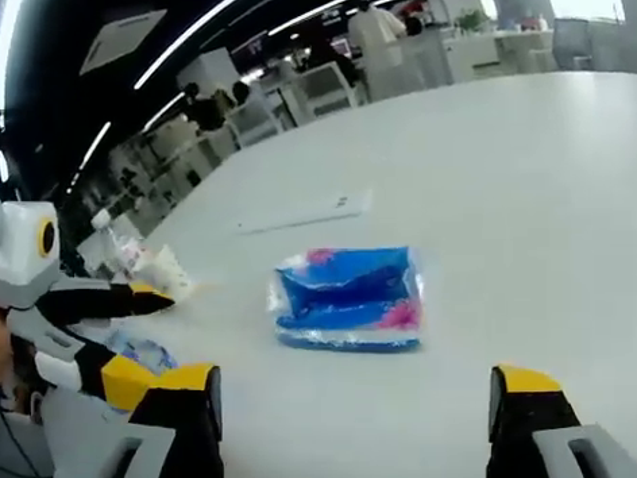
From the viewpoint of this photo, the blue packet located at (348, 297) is 0.236 metres away.
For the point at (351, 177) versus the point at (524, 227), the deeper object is the point at (351, 177).
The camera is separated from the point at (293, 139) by 0.851 metres.
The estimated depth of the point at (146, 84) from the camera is 4.139 metres.
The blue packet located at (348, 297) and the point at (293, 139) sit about 0.718 metres from each other.
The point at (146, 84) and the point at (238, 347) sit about 5.894 metres from each other.
